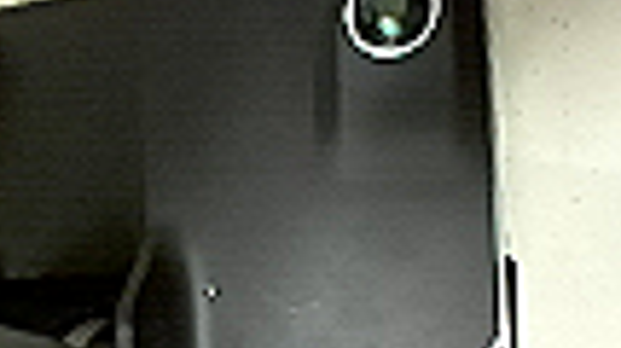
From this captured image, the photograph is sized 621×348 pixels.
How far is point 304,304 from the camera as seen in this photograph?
1.109 feet

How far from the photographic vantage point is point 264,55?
34.2cm

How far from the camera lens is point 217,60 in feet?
1.140

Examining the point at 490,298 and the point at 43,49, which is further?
the point at 43,49

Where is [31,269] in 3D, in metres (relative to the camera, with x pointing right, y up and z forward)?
(-0.233, -0.080, 0.414)

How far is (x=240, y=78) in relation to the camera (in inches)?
13.58

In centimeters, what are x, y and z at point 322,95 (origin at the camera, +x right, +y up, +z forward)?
(0.7, 5.0, 33.6)

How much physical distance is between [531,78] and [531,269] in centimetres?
19.8

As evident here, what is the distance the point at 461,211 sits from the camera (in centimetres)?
32.4

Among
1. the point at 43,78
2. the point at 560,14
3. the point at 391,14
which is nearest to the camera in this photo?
the point at 391,14

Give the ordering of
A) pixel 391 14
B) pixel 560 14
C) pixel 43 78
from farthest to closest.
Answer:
1. pixel 560 14
2. pixel 43 78
3. pixel 391 14

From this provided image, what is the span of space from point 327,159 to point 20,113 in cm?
28.2

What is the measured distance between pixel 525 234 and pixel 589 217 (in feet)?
0.200

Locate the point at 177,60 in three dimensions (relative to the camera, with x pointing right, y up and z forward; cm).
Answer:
(-9.2, 7.8, 35.2)

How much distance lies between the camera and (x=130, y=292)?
1.071 ft

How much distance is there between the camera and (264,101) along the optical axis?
34.2 cm

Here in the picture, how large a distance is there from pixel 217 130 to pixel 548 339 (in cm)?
43.6

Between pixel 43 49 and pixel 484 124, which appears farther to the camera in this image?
pixel 43 49

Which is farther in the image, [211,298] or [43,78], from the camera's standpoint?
[43,78]

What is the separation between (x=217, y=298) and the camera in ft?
1.130

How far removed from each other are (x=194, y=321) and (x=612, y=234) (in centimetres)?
43.5

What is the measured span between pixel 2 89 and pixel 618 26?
0.581 meters

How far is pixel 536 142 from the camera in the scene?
0.567m
